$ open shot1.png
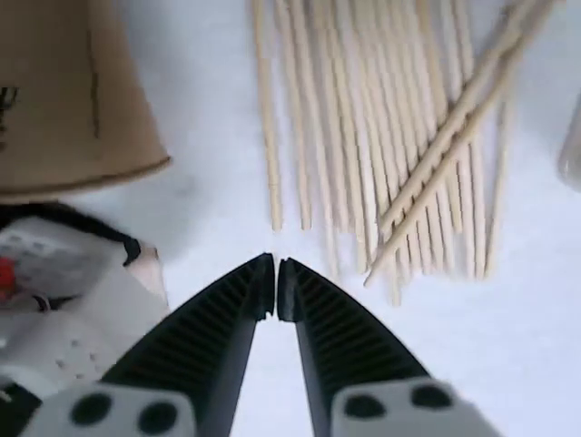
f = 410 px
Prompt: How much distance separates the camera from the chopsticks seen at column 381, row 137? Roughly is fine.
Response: 207 mm, roughly.

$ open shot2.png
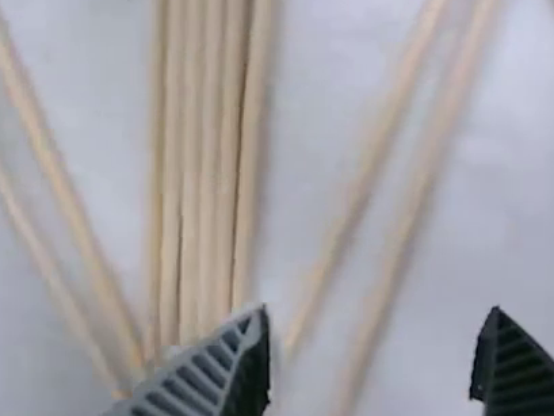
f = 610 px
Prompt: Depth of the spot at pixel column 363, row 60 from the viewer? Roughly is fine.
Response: The camera is 164 mm from the spot at pixel column 363, row 60.

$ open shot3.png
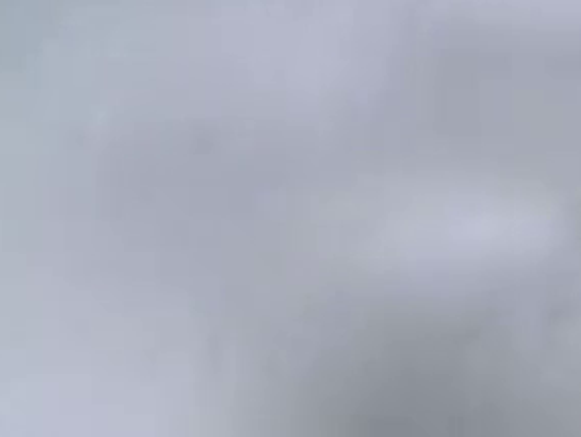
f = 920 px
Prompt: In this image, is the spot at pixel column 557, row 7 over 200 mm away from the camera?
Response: Yes.

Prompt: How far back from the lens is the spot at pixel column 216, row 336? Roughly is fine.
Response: I'd say 237 mm.

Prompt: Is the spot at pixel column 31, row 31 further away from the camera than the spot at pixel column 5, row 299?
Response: Yes.

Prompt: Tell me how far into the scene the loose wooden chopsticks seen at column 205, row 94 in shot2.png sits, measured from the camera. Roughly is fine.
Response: About 174 mm from the camera.

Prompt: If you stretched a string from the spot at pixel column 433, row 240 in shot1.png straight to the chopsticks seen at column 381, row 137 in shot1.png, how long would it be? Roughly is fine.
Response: roughly 69 mm

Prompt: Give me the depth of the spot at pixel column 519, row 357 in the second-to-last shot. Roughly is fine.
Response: Approximately 109 mm.

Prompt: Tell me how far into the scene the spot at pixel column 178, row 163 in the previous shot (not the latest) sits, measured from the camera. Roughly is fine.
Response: Its depth is about 181 mm.

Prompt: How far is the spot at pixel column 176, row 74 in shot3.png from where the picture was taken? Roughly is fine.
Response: Somewhere near 329 mm.

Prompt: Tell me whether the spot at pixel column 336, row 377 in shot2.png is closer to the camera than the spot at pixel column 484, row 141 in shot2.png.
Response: No.

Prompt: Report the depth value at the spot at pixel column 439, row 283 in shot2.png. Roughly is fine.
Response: Depth: 178 mm.

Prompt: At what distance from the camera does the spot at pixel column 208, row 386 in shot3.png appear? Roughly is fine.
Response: Somewhere near 226 mm.

